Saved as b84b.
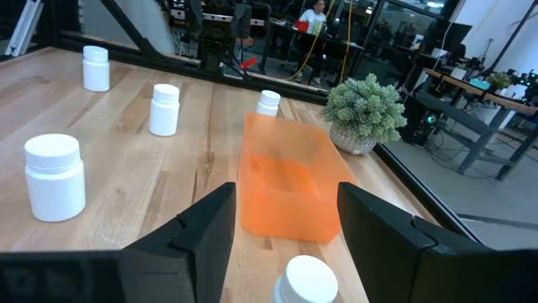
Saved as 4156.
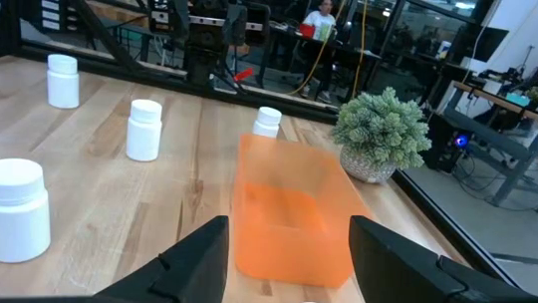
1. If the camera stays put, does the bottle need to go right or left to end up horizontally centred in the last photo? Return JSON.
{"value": "right"}
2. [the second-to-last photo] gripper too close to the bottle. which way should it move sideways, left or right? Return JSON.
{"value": "right"}
